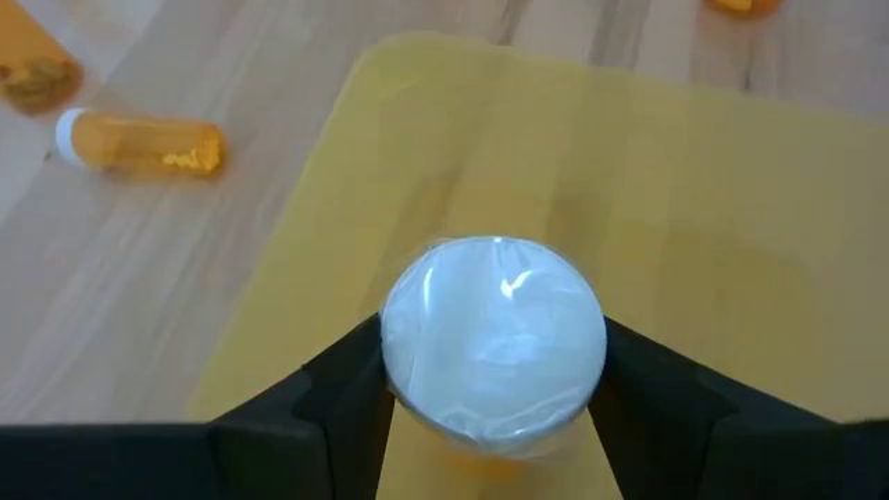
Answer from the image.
grip width for the bottle near <125, 143> = 2.6 centimetres
the white cap near <495, 340> or the bottle near <125, 143> nearer camera = The white cap
width across the white cap near <495, 340> = 4.3 centimetres
